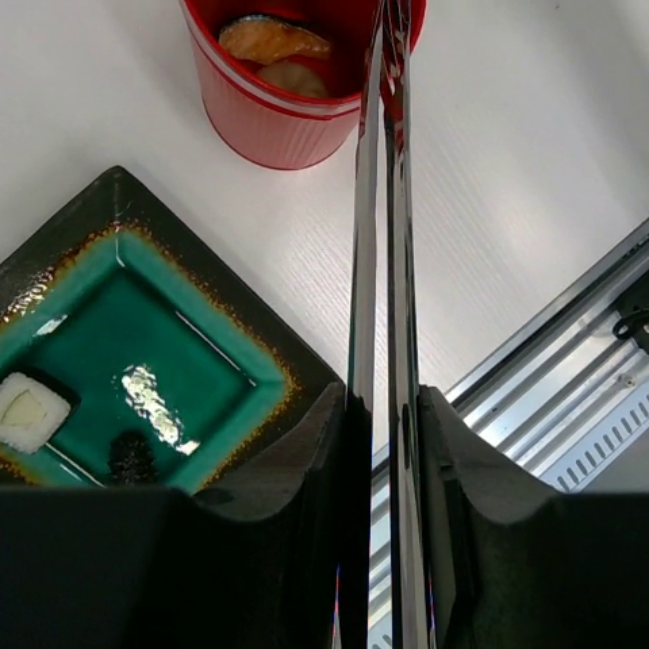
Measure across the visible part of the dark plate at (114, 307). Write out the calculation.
Actual span ≈ 18.9 cm
Opposite edges: (8, 481), (224, 265)
Span in pixels = √((224 − 8)² + (481 − 265)²) = 305 px
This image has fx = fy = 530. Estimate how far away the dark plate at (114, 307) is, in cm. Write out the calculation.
Distance = focal length × actual span ÷ span in pixels = 530 × 18.9 ÷ 305 = 32.8 cm
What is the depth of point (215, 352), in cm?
35.7
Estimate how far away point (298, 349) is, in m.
0.36
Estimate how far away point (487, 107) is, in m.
0.40
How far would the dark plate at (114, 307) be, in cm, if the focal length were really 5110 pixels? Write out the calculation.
Distance = focal length × actual span ÷ span in pixels = 5110 × 18.9 ÷ 305 = 316.7 cm
